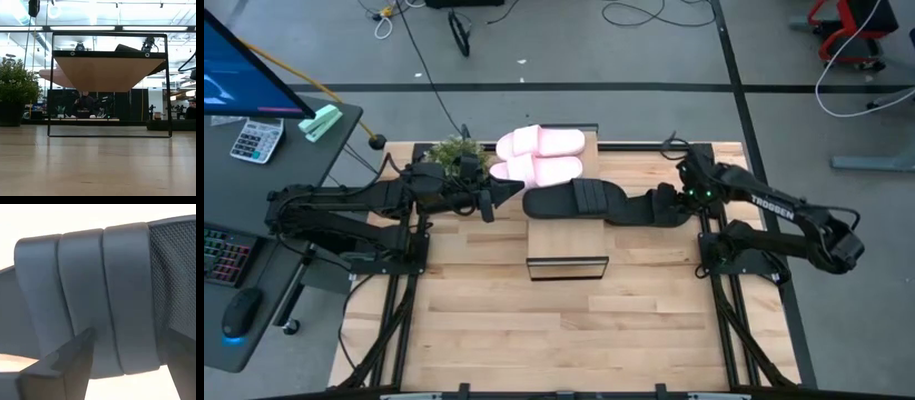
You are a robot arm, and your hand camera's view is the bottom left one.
Measured sideways from the fingers, the position of the strap near (x=122, y=361) is 0.2 in left.
Per the wrist feed, pointing the jaws at the strap near (x=122, y=361) needs a move down.
